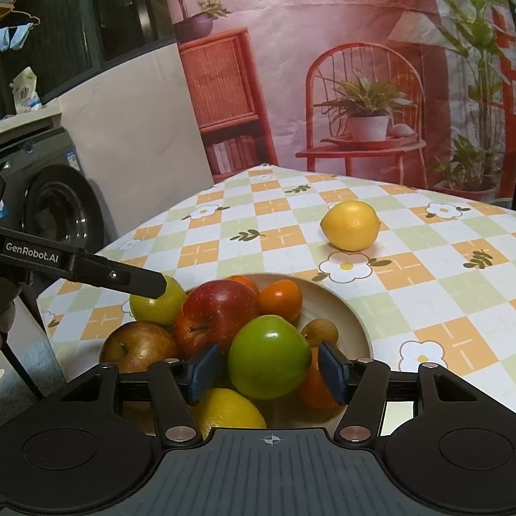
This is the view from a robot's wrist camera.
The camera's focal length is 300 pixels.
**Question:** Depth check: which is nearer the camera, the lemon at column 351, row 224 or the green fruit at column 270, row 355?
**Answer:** The green fruit

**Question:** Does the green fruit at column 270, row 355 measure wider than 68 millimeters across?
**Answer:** No

